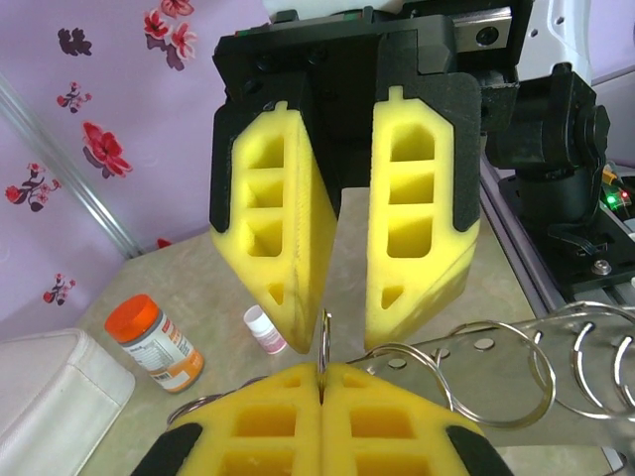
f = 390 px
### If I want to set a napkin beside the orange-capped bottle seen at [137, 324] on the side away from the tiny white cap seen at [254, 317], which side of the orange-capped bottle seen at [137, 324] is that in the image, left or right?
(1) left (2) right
(1)

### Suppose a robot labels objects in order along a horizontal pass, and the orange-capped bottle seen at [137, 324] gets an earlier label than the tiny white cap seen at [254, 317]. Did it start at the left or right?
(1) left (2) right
(1)

